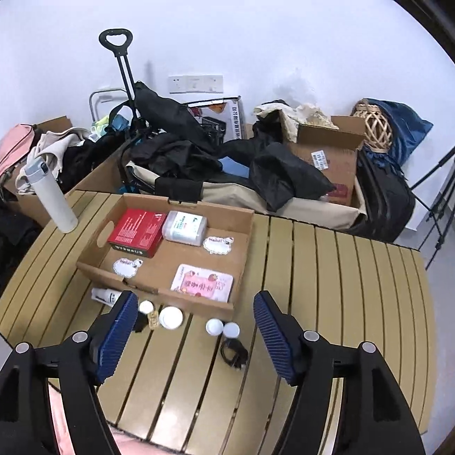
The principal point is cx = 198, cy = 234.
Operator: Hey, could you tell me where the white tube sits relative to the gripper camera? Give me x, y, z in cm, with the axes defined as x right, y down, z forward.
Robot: [-17.6, 11.4, 37.8]
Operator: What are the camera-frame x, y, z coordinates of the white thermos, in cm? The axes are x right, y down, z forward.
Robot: [-35.7, -10.0, 43.2]
